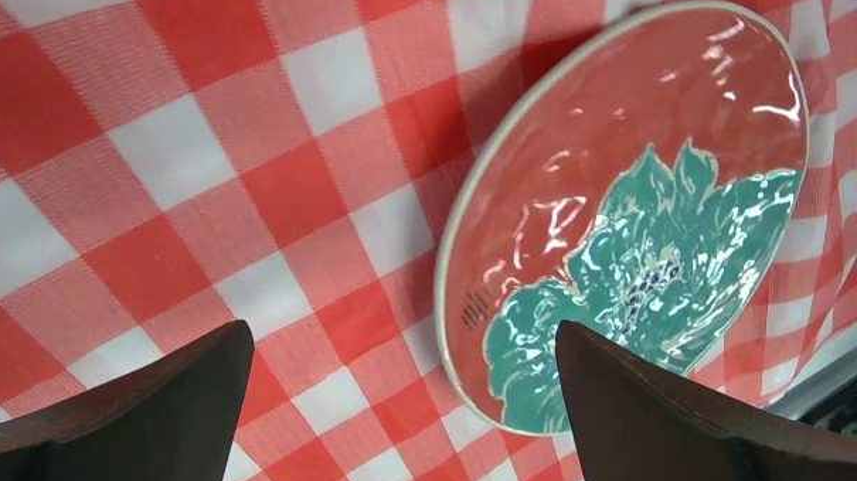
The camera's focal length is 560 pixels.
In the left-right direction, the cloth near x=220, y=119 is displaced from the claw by 2 inches to the left.
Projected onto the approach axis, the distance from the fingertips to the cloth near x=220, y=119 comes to 3 inches.
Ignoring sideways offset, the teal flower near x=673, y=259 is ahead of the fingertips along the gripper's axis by 4 inches.
